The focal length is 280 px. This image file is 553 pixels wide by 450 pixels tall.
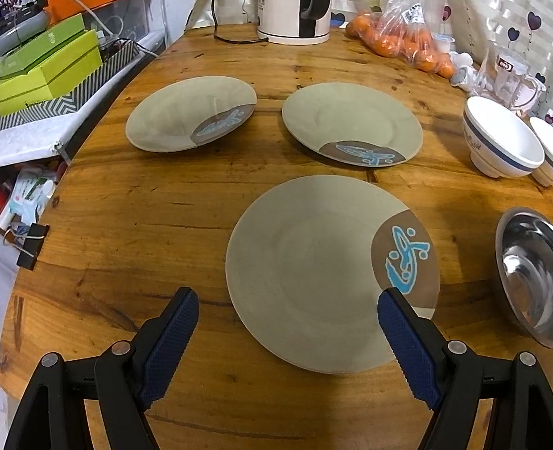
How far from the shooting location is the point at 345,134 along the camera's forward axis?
258 millimetres

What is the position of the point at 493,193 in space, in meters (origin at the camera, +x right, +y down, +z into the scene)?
(0.238, -0.033, 0.230)

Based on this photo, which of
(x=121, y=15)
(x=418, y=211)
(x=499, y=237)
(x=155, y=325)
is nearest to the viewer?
(x=155, y=325)

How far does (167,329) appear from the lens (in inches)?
3.22

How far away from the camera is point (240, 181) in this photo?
0.23 meters

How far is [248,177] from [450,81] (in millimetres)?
427

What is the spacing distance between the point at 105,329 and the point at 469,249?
0.30 meters

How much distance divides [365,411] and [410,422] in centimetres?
3.4

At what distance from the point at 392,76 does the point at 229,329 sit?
42.3 centimetres

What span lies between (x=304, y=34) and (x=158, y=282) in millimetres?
468

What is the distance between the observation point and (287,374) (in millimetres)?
151

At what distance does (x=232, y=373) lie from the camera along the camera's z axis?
15.1 cm

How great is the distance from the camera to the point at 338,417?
5.28 inches

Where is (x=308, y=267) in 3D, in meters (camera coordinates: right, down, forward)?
(0.022, 0.029, 0.187)

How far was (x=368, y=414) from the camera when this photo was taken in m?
0.13

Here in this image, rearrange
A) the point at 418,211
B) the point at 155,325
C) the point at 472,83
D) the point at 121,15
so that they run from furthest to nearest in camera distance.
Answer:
the point at 121,15, the point at 472,83, the point at 418,211, the point at 155,325

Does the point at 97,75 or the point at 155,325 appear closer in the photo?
the point at 155,325

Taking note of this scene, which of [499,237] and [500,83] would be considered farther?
[500,83]

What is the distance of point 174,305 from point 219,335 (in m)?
0.08

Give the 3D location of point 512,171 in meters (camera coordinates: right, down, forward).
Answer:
(0.238, -0.053, 0.197)

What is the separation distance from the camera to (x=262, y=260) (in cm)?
18.5

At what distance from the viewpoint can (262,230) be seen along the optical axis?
0.20m
